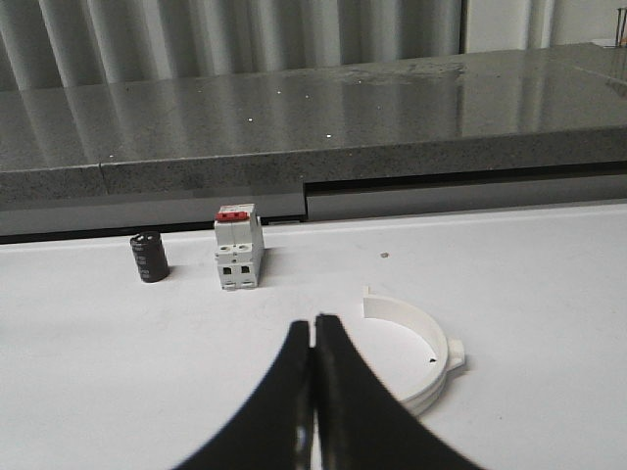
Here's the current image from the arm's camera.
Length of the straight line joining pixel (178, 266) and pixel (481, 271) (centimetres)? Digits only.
31.4
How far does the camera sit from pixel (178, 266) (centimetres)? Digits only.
52.7
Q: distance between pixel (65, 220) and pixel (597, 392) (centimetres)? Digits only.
57.7
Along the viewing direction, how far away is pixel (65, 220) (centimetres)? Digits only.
59.9
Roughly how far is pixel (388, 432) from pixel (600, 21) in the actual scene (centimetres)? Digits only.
125.7
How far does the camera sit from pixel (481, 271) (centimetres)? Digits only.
46.8
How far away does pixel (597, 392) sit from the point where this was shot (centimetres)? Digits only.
32.7
